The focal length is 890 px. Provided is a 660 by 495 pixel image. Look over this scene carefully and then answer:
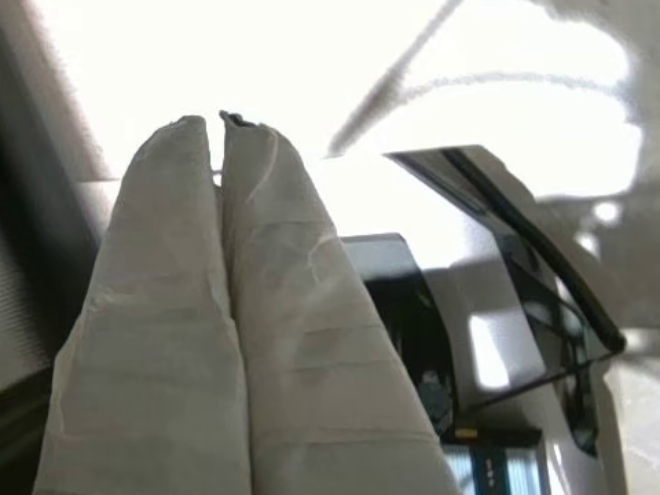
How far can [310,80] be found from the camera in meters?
0.397

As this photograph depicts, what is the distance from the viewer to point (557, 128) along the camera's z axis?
1.231 ft

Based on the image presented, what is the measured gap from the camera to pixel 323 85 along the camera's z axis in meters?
0.396

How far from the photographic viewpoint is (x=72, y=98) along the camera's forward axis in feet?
1.430

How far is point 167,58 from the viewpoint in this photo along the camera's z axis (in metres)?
0.414

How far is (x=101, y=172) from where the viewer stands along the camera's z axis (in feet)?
1.461

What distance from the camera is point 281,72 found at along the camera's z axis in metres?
0.400

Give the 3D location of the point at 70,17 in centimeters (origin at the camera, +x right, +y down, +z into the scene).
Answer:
(-12.8, -11.5, 42.2)

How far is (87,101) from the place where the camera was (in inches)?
17.07

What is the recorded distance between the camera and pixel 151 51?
41.5 cm
